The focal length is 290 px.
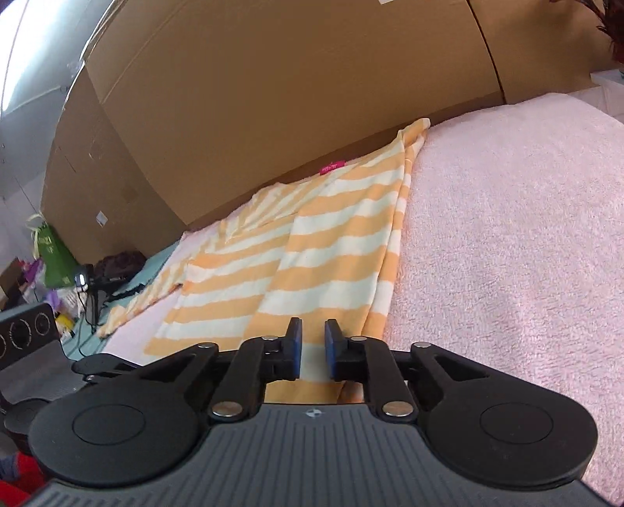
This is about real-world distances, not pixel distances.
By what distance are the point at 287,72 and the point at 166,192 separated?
0.367 meters

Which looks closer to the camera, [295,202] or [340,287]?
[340,287]

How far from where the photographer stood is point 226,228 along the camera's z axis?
48.4 cm

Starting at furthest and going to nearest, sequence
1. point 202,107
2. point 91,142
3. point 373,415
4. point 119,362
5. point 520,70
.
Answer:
1. point 91,142
2. point 202,107
3. point 520,70
4. point 119,362
5. point 373,415

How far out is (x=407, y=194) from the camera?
248mm

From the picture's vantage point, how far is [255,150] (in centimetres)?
45.7

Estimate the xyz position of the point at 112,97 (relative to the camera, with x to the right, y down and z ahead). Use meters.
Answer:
(-0.416, -0.322, 0.421)

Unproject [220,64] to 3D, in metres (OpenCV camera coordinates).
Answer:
(-0.146, -0.292, 0.359)

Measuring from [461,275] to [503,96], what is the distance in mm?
331

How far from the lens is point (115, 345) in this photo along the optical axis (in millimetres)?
388

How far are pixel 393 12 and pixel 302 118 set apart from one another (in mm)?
209

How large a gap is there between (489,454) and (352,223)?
0.719 ft

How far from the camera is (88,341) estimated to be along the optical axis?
55.9 cm

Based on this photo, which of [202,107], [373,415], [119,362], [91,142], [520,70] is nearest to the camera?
[373,415]

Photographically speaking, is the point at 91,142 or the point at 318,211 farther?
the point at 91,142

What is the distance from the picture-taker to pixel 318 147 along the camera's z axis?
432mm

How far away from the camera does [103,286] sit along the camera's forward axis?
68.9 centimetres

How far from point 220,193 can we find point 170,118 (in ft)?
0.581

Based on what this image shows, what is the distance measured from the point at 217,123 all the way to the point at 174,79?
11.8cm

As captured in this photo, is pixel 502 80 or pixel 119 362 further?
pixel 502 80

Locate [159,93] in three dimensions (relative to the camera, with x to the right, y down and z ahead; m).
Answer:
(-0.280, -0.290, 0.405)

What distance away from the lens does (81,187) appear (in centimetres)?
69.4

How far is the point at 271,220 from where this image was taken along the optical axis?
15.44 inches
